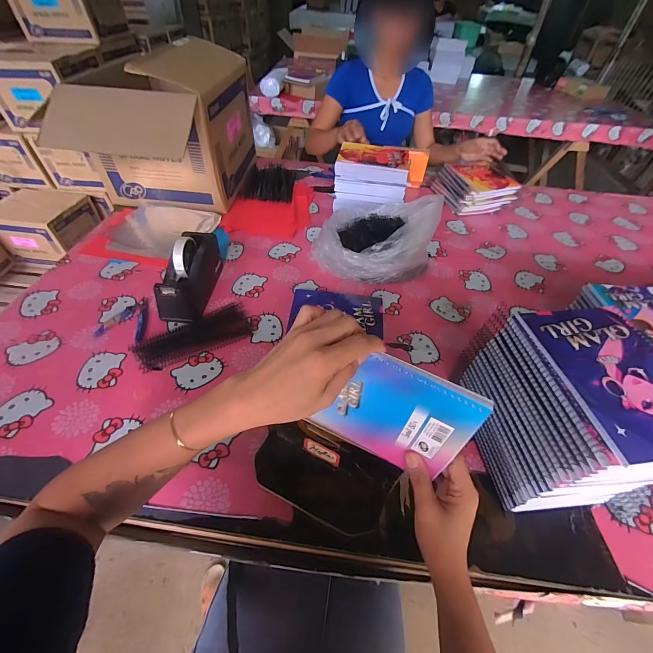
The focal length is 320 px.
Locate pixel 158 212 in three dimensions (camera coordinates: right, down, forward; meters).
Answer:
(-0.521, -0.354, 1.007)

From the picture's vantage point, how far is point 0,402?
1.784ft

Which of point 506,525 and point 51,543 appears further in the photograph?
point 506,525

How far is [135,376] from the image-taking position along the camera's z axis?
1.915 ft

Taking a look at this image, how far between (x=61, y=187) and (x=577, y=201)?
283.5 centimetres

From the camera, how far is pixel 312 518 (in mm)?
448

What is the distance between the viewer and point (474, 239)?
0.961 m

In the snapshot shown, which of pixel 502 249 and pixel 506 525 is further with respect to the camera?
pixel 502 249

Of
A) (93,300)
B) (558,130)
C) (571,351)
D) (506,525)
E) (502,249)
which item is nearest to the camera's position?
(571,351)

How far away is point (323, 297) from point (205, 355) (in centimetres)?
28.1

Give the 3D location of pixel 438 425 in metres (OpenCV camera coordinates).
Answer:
(0.110, 0.096, 0.317)

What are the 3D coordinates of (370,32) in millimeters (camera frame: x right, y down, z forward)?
(162, -1073, 1184)

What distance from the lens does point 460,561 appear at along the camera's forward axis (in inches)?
12.80

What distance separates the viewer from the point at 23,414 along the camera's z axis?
0.526 m

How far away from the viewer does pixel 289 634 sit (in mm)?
484

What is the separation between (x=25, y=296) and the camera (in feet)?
2.332

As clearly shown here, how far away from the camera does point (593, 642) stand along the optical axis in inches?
41.49

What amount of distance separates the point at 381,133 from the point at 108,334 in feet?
3.923

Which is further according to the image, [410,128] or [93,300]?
[410,128]

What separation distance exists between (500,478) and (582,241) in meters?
0.881

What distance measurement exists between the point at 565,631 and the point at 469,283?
1.222 metres

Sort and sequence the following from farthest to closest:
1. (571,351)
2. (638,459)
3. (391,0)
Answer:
(391,0)
(571,351)
(638,459)

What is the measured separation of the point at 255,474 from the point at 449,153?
1306 millimetres
